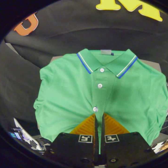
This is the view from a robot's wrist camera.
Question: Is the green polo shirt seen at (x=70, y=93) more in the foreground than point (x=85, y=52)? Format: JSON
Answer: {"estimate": true}

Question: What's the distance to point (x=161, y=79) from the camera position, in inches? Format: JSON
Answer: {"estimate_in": 4}

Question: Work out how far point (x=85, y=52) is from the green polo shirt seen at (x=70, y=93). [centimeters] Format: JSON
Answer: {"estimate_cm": 14}

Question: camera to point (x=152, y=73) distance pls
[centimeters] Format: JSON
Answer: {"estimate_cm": 13}

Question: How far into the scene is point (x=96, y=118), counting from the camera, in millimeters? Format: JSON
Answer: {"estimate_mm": 129}

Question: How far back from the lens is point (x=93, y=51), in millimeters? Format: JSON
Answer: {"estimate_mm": 204}

